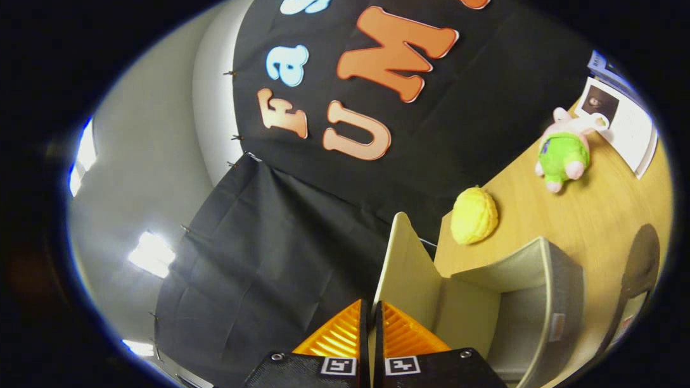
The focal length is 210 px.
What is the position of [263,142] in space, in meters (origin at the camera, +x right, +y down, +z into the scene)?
(-0.521, -0.383, 1.211)

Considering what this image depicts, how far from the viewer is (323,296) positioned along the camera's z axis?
2.960 feet

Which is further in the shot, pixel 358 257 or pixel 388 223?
pixel 388 223

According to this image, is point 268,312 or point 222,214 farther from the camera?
point 222,214

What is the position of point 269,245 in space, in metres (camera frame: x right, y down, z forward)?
(-0.408, 0.303, 1.022)

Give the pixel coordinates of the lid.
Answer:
(404, 276)

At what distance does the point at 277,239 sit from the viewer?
1048mm

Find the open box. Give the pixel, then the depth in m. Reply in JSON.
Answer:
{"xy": [531, 308], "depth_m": 0.192}

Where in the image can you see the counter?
(600, 200)

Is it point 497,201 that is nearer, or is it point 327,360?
point 327,360

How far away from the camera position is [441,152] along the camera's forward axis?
2.414 feet

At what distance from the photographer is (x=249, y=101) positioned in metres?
0.969

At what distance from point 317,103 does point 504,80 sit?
2.373ft

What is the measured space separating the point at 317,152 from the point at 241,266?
789mm

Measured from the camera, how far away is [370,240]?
1107 mm

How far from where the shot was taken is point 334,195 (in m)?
1.285

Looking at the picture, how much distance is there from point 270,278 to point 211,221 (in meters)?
0.527

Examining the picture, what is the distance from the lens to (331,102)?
0.786 m

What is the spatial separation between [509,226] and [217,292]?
1.297 meters

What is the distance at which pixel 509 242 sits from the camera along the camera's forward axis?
15.41 inches
